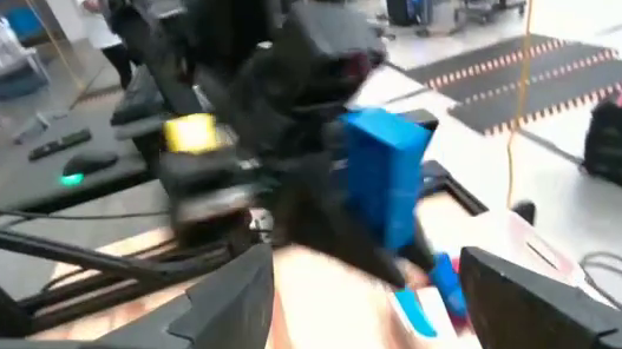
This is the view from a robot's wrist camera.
the blue block at (385, 140) sideways correction ... 1.2 cm to the right
gripper advance to level with the blue block at (385, 140) ... 7.8 cm
vertical TCP jog to the blue block at (385, 140) in wrist frame ... 1.8 cm up
